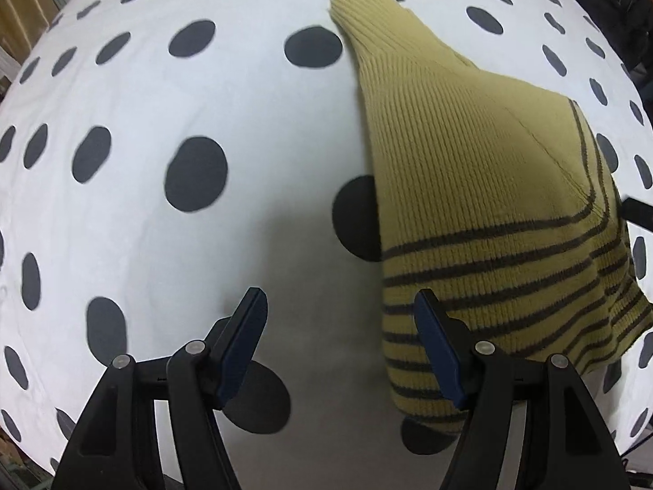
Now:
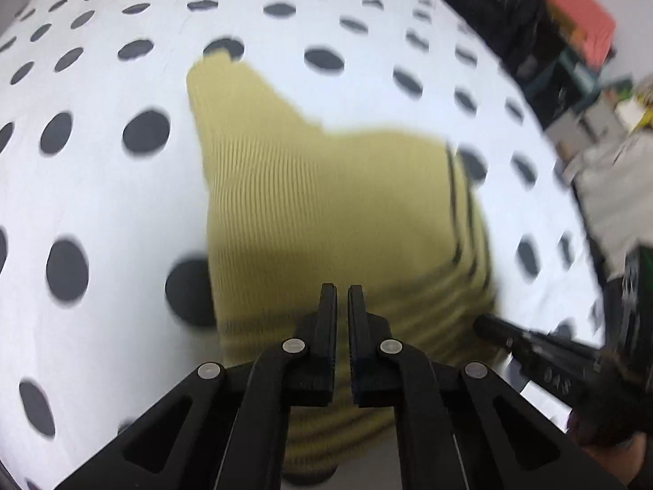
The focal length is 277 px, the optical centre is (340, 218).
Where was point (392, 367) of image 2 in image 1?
on the gripper
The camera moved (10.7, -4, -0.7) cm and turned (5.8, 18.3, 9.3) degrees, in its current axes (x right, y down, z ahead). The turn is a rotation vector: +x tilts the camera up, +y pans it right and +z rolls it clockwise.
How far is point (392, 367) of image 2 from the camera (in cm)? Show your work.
Match in image 1: it moves with the camera, so can't triangulate
Estimated depth ≈ 7.0 cm
